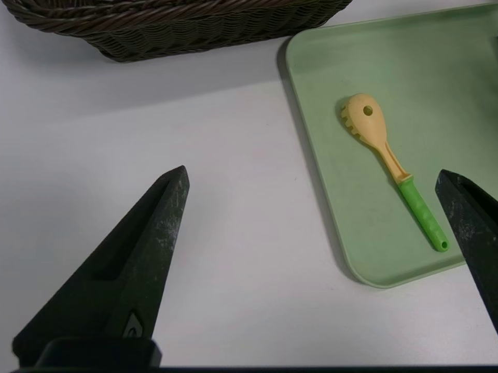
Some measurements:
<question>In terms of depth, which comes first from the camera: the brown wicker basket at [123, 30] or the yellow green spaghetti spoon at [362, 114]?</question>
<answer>brown wicker basket</answer>
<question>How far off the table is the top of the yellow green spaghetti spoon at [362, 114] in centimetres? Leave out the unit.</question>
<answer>2.3</answer>
